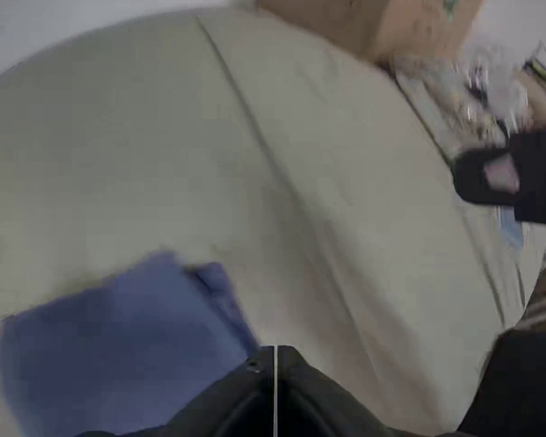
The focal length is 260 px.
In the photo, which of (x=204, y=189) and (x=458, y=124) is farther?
(x=458, y=124)

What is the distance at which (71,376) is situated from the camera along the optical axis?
134 mm

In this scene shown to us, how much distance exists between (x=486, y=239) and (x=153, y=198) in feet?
1.471

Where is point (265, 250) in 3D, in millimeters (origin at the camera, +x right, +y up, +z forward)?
(-6, -29, 229)

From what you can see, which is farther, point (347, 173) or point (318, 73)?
point (318, 73)

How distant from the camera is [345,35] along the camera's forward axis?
57.0 cm

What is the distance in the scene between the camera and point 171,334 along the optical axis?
17.1cm

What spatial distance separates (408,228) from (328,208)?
0.103m

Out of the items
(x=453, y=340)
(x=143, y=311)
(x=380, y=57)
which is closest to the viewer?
(x=143, y=311)

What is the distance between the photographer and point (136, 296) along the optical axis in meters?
0.181

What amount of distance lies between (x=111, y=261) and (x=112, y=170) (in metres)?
0.110

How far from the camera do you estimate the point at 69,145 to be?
0.260m

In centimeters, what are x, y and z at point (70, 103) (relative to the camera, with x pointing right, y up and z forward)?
(-32.6, 19.3, 30.7)

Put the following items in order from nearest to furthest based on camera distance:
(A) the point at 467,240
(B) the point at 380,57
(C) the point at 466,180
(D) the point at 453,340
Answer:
(C) the point at 466,180 → (D) the point at 453,340 → (A) the point at 467,240 → (B) the point at 380,57

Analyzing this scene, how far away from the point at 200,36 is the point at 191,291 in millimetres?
582

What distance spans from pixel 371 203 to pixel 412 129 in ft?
0.805

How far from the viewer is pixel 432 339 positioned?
0.208 m

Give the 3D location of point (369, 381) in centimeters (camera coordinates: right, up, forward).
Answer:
(8.2, -13.7, 17.9)

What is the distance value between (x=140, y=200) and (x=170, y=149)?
76mm

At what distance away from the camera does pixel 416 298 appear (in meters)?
0.229

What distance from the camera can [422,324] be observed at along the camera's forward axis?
0.706ft

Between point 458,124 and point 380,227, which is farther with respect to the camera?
point 458,124

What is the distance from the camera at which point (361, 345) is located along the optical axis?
19.6cm
